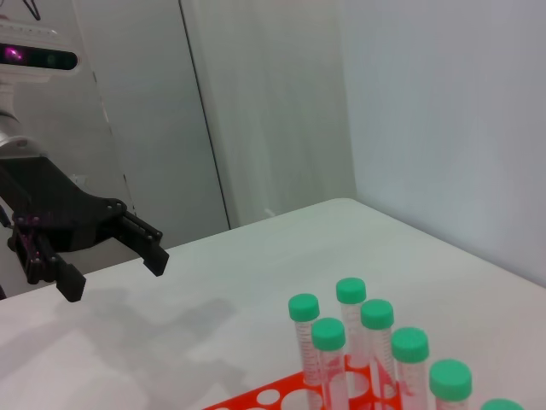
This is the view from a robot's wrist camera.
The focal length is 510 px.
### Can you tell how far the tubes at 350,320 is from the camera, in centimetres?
40.3 cm.

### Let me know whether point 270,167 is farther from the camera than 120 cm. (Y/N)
Y.

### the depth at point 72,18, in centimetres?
197.9 cm.

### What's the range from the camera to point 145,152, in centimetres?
220.7 cm.

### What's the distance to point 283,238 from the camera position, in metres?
0.825 m.

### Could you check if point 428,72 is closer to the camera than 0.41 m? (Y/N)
N.

